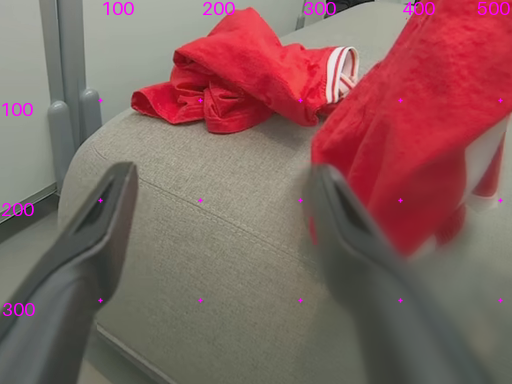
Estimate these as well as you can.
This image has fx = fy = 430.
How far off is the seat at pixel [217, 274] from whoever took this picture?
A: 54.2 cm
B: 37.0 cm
B
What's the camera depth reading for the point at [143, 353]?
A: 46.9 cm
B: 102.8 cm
A
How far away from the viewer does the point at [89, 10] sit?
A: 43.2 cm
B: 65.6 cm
B
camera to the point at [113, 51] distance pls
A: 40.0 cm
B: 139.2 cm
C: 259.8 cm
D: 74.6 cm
D
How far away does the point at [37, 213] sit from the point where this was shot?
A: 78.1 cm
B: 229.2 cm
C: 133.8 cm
A
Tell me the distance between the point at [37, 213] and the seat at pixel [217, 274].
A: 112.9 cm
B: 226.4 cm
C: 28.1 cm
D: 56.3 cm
D
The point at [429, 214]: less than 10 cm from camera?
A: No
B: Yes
A
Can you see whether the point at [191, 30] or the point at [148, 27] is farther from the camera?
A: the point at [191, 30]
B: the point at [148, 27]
A
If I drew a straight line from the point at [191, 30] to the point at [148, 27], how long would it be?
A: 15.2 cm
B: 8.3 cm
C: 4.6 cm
A
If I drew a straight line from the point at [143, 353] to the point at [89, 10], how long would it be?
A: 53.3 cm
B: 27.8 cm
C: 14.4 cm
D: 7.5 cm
A
